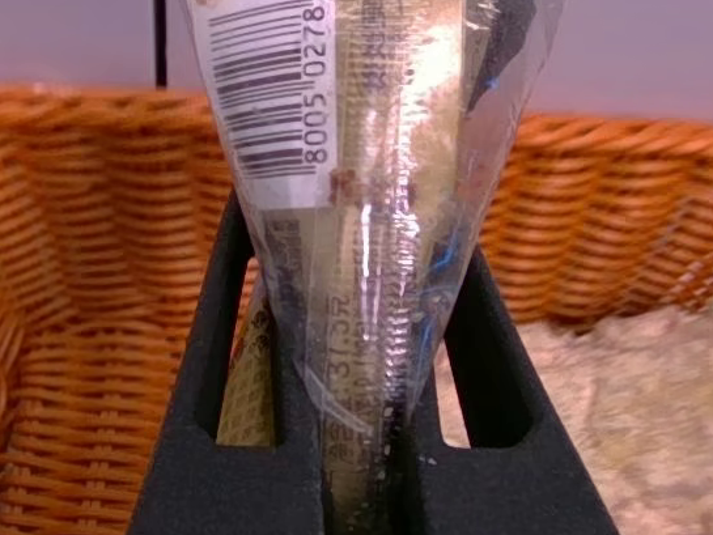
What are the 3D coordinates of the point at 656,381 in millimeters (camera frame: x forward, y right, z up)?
(236, 77, -29)

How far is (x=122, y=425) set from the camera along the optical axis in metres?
0.265

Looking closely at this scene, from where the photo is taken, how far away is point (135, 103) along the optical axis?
234 millimetres

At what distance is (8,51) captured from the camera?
0.225 meters

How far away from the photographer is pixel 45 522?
245mm

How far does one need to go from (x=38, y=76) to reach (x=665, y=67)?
0.180 m

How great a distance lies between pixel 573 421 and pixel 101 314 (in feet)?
0.497

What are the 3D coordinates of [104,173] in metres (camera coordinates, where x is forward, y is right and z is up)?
(0.243, -0.075, 0.028)

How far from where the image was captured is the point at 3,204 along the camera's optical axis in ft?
0.795

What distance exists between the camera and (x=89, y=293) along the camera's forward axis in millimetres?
275

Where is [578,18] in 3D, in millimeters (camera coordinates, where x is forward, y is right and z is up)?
(233, 59, 67)

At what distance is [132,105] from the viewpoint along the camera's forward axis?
0.768 feet

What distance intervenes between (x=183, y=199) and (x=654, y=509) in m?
0.153

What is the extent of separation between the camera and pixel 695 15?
23.6 centimetres

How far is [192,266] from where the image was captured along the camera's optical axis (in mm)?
272

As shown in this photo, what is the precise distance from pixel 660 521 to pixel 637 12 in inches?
5.19

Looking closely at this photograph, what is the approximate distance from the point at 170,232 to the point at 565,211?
123 millimetres

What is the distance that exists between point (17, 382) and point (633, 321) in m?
0.187
